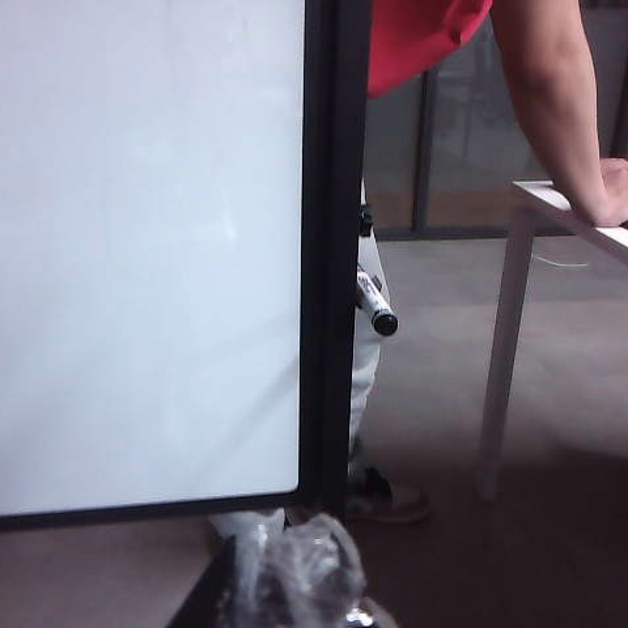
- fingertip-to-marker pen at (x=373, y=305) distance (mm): 293
